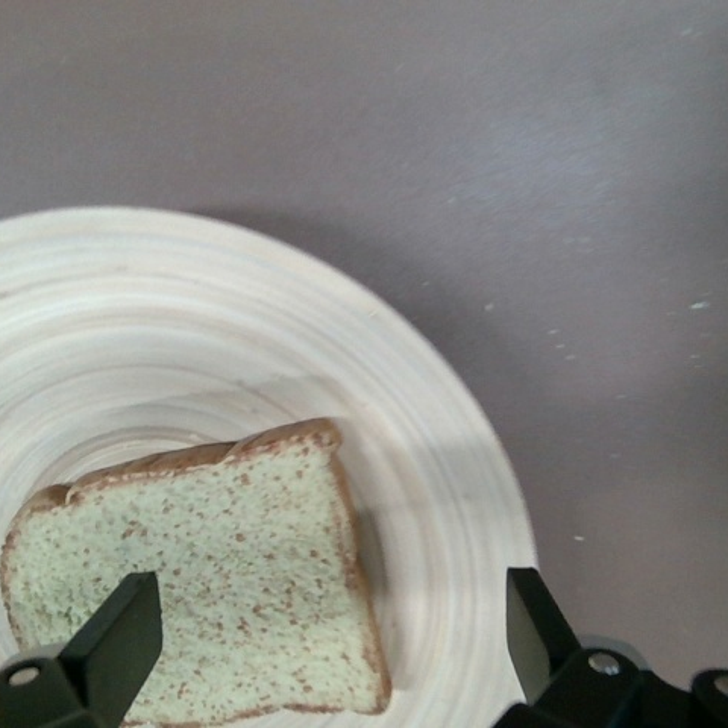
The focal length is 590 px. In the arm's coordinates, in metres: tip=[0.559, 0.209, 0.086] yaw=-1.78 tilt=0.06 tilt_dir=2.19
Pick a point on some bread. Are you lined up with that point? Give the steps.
Bread: pixel (241, 524)
Going straight down, the gripper lands at: (347, 503)
Offset right in the image ≈ -0.040 m
Offset up in the image ≈ -0.009 m
Image right, in the arm's axes = (cos(yaw), sin(yaw)) = (cos(-1.78), sin(-1.78)) = (-0.208, -0.978)
Image up, in the arm's axes = (-sin(yaw), cos(yaw)) = (0.978, -0.208)
Move = offset right × image right + offset up × image up = -0.040 × (-0.208, -0.978) + (-0.009) × (0.978, -0.208) = (0.000, 0.041) m
Goal = tip + move = (0.559, 0.209) + (0.000, 0.041) = (0.559, 0.250) m
Length of the move = √(0.000² + 0.041²) = 0.041 m
Lined up (within 0.02 m)? 0.041 ≥ 0.02, so no
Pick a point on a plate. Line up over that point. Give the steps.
Plate: pixel (62, 342)
Going straight down, the gripper lands at: (347, 503)
Offset right in the image ≈ -0.105 m
Offset up in the image ≈ 0.062 m
Image right, in the arm's axes = (cos(yaw), sin(yaw)) = (cos(-1.78), sin(-1.78)) = (-0.208, -0.978)
Image up, in the arm's axes = (-sin(yaw), cos(yaw)) = (0.978, -0.208)
Move = offset right × image right + offset up × image up = -0.105 × (-0.208, -0.978) + 0.062 × (0.978, -0.208) = (0.082, 0.090) m
Goal = tip + move = (0.559, 0.209) + (0.082, 0.090) = (0.641, 0.299) m
Length of the move = √(0.082² + 0.090²) = 0.122 m
Lined up to begin with (within 0.02 m)? 0.122 ≥ 0.02, so no
